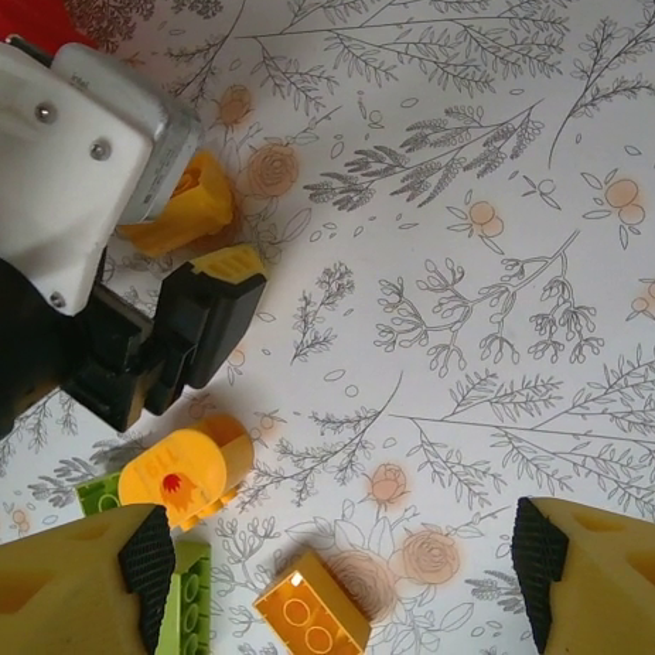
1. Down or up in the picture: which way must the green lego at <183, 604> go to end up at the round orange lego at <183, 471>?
up
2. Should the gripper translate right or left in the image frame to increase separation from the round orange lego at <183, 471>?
right
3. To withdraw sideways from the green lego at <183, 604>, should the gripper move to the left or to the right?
right
